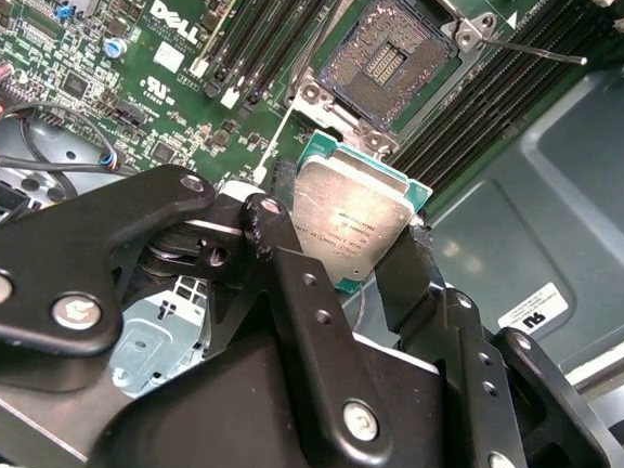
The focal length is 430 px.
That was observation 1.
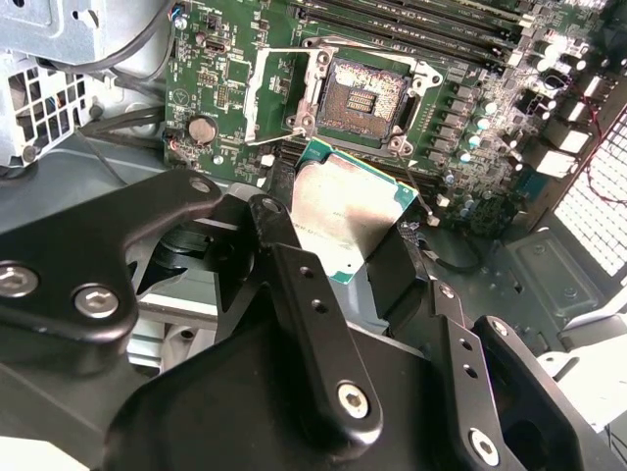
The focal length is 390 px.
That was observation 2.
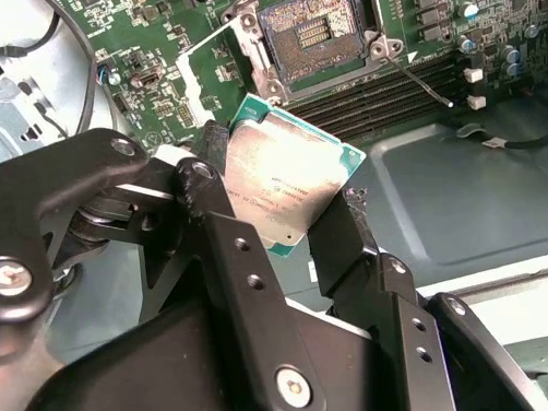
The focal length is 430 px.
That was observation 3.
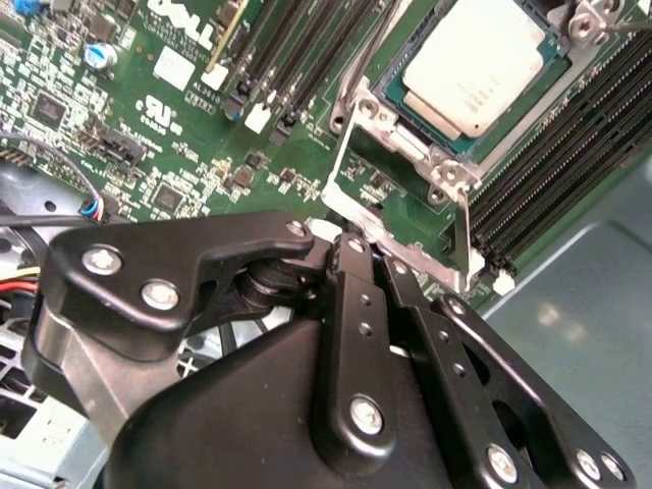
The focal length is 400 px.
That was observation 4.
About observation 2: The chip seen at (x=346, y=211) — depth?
approx. 0.145 metres
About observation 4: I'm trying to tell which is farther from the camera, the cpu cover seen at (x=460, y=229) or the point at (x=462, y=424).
the cpu cover seen at (x=460, y=229)
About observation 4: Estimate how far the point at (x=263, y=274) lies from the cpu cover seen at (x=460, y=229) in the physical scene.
approx. 0.108 metres
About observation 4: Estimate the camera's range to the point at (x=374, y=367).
approx. 0.075 metres
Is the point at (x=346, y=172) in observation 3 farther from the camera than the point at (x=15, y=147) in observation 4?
no
